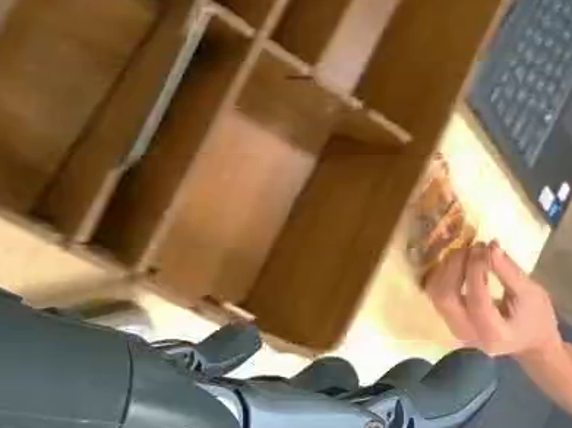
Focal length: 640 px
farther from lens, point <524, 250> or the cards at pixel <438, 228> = Point <524, 250>
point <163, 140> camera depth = 0.274 m
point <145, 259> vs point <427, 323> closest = Point <145, 259>
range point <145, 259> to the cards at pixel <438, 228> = 0.333 m
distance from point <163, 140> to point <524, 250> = 0.522 m
